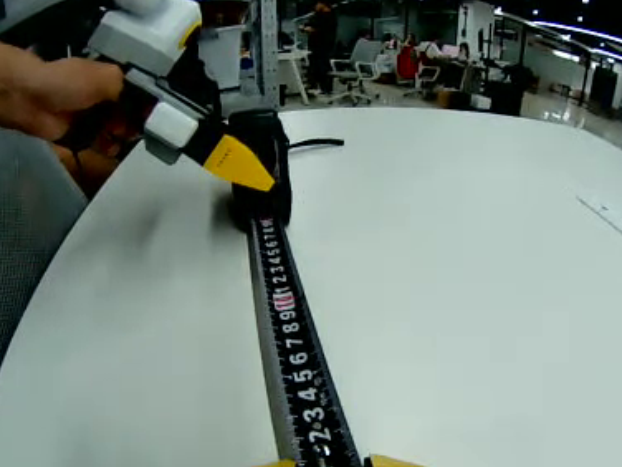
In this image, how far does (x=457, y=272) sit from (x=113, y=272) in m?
0.253

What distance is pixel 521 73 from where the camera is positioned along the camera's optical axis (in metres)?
4.067

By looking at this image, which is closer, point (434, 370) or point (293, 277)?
point (434, 370)

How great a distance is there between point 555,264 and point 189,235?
0.968 feet

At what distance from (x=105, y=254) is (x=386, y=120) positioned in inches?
19.38

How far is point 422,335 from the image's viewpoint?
176 mm

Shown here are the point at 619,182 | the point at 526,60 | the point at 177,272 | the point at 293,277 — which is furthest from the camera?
the point at 526,60

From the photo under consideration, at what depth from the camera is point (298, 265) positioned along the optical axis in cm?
23.3

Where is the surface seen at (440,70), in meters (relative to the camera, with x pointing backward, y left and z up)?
(-4.320, -1.738, 2.366)

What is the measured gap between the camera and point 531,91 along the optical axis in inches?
177.86

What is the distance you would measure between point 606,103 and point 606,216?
20.436ft

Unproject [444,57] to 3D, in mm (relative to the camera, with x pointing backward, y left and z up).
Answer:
(-4245, -1776, 2563)

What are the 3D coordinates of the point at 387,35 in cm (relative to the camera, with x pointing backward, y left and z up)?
(-511.1, -118.4, 337.2)

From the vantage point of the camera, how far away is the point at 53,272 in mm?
248

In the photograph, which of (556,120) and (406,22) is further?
(406,22)

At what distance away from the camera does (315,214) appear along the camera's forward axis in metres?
0.294

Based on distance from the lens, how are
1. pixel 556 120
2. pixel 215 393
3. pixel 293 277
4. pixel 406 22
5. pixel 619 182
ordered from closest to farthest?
1. pixel 215 393
2. pixel 293 277
3. pixel 619 182
4. pixel 556 120
5. pixel 406 22

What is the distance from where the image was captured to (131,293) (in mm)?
217

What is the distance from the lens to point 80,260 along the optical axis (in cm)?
25.8

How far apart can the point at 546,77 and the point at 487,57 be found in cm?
120.2

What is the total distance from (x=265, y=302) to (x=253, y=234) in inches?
2.94

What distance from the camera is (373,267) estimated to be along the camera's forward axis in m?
0.229
